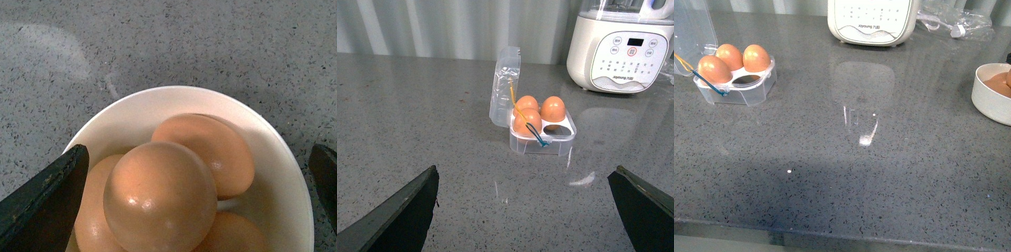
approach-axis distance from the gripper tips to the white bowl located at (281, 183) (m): 0.008
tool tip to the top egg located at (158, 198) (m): 0.023
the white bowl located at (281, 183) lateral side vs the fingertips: right
